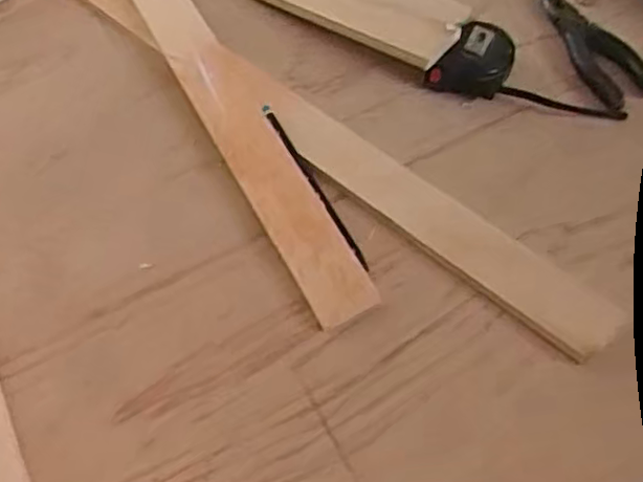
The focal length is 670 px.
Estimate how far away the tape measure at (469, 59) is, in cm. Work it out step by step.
Endpoints: (425, 71), (511, 71)
Physical size ~ 7.5 cm
Size in the image = 511 - 425 = 86 px
Distance from the camera = focal length * physical size / size in the image = 670 * 7.5 / 86 = 58.4 cm
